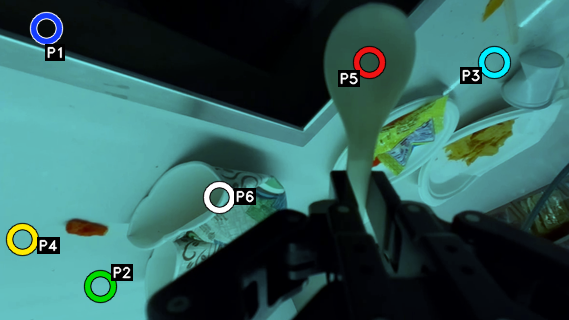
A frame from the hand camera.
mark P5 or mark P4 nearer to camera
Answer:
Mark P5 is nearer the lens.
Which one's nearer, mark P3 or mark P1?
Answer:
Mark P1, by the look of it.
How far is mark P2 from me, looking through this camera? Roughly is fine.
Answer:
That's 37 cm.
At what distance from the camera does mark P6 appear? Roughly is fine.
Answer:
About 24 cm.
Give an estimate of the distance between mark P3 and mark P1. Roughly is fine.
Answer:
It comes to 36 cm.
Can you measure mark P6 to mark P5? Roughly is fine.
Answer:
About 14 cm apart.
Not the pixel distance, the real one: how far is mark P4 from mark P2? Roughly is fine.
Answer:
13 cm
